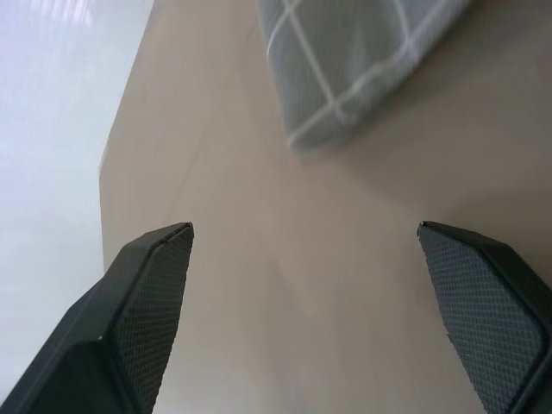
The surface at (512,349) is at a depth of 6.5 cm.
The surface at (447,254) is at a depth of 8.6 cm.
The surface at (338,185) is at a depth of 12.8 cm.
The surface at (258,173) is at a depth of 17.4 cm.
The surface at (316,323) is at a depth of 13.0 cm.
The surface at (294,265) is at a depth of 14.6 cm.
